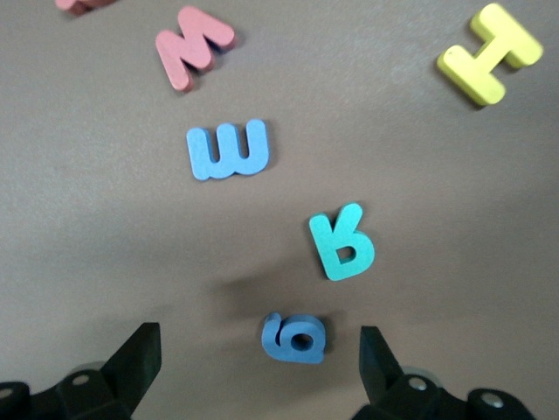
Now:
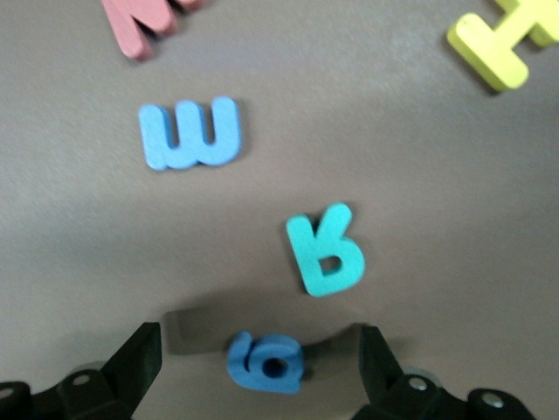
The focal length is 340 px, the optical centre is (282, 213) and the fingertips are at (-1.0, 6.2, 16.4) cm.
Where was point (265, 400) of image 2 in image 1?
[294, 370]
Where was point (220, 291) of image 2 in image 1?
[253, 279]
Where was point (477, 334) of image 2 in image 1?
[473, 311]
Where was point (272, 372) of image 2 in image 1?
[299, 346]
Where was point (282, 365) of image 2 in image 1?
[307, 339]
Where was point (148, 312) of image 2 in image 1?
[192, 298]
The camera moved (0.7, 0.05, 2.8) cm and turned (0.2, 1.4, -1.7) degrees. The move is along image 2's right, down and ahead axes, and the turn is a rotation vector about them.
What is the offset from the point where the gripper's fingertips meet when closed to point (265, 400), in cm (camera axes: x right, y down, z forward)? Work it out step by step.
Same point in image 1: (294, 370)
Lens distortion: small
Corrected for the turn = (294, 370) rotated by (-0.2, -1.4, 1.7) degrees = (281, 372)
Parallax in y = 372 − 400 = -28 px
Pixels from centre = 372 − 213 = 159 px
Depth = (focal length × move down − pixels from centre × move ahead) ÷ parallax = (340 × 0.05 − 159 × 2.8) ÷ (-28) = (17 − 445.2) ÷ (-28) = -428.2 ÷ (-28) = 15.3 cm
Right of the camera = (x − centre x) × depth ÷ focal length = (265 − 282) × 15.3 ÷ 340 = -0.8 cm
Down from the camera = (y − centre y) × depth ÷ focal length = (400 − 213) × 15.3 ÷ 340 = 8.4 cm
Offset = (right, down, depth) − fingertips = (-0.8, 8.4, 15.3) − (-1.0, 6.2, 16.4) = (0.2, 2.2, -1.1) cm
If I closed now, would that point be between the fingertips? no
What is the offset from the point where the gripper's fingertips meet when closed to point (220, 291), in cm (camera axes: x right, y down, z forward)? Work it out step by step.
Same point in image 1: (253, 279)
Lens distortion: small
Corrected for the turn = (253, 279) rotated by (-0.2, -1.4, 1.7) degrees = (243, 279)
Parallax in x = 243 − 220 = 23 px
Pixels from centre = 243 − 282 = -39 px
Depth = (focal length × move right − pixels from centre × move ahead) ÷ parallax = (340 × 0.7 − (-39) × 2.8) ÷ 23 = (238 − (-109.2)) ÷ 23 = 347.2 ÷ 23 = 15.1 cm
Right of the camera = (x − centre x) × depth ÷ focal length = (220 − 282) × 15.1 ÷ 340 = -2.8 cm
Down from the camera = (y − centre y) × depth ÷ focal length = (291 − 213) × 15.1 ÷ 340 = 3.5 cm
Offset = (right, down, depth) − fingertips = (-2.8, 3.5, 15.1) − (-1.0, 6.2, 16.4) = (-1.8, -2.7, -1.3) cm
If I closed now, would that point be between the fingertips? no
